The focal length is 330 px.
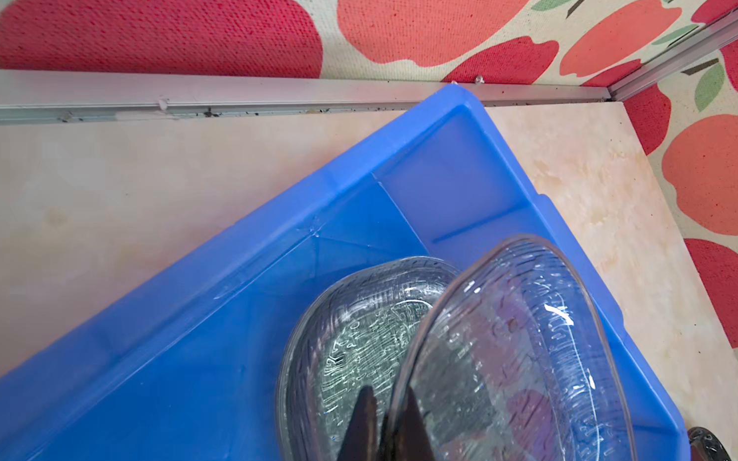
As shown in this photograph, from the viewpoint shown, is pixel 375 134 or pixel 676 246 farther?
pixel 676 246

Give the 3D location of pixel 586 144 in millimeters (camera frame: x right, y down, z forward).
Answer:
(304, -112, 444)

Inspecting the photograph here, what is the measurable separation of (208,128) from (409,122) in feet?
0.422

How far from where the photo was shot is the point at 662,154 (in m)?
0.573

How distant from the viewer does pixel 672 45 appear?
1.660 feet

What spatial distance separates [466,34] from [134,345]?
1.068 ft

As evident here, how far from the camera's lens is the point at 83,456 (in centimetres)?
14.4

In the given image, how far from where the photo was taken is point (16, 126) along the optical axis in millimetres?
162

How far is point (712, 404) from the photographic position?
1.404 feet

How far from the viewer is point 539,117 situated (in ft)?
1.308

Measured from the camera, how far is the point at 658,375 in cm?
38.3

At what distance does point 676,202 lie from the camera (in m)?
0.573

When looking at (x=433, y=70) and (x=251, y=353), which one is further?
(x=433, y=70)

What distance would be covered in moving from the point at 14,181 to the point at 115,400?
10.3cm

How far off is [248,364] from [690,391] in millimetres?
534

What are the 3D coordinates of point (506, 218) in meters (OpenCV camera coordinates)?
(0.082, -0.007, 0.194)

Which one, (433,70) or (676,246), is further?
(676,246)
